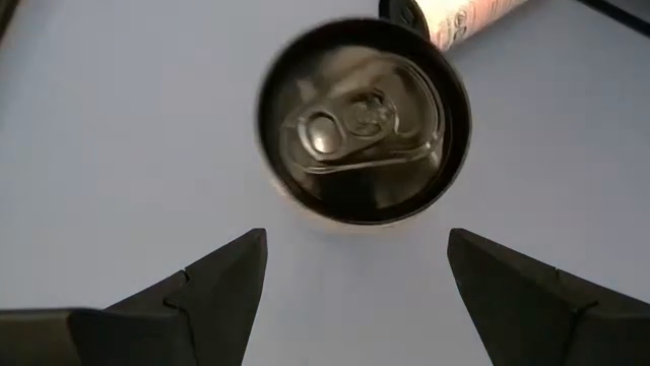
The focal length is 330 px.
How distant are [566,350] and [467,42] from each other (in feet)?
0.83

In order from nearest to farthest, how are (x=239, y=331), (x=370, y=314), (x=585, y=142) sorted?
(x=239, y=331), (x=370, y=314), (x=585, y=142)

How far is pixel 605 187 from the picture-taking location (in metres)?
0.24

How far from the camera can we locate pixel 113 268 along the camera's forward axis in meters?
0.22

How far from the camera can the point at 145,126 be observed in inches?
9.29

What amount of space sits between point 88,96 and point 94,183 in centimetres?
6.7

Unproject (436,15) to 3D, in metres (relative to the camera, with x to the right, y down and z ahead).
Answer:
(0.068, -0.106, 0.205)

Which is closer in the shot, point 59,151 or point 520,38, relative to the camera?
point 59,151

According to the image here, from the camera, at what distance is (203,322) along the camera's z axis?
0.210 feet

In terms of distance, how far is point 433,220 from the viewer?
231mm

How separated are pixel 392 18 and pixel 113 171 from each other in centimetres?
22.6

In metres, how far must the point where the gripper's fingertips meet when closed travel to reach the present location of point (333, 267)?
0.12

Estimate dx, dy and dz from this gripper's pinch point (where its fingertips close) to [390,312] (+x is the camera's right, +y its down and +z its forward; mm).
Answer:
(31, 65, 108)

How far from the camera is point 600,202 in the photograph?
23.8 centimetres

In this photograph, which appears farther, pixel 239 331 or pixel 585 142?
pixel 585 142

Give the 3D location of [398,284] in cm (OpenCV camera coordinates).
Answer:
(4.7, 6.6, 22.1)

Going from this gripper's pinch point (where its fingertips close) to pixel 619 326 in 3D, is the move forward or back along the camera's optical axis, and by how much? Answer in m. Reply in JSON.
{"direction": "back", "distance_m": 0.059}

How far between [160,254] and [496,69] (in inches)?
11.07

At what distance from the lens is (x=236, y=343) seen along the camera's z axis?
0.08 metres

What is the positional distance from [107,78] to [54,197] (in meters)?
0.09

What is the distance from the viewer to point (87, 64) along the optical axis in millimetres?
243

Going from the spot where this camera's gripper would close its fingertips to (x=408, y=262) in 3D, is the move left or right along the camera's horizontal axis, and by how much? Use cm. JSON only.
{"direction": "right", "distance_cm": 4.5}

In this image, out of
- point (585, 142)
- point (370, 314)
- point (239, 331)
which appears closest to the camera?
point (239, 331)

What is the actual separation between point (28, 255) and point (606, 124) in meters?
0.42

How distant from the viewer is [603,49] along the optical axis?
0.26m

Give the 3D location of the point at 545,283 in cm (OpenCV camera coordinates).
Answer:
(4.5, 2.0, 6.7)
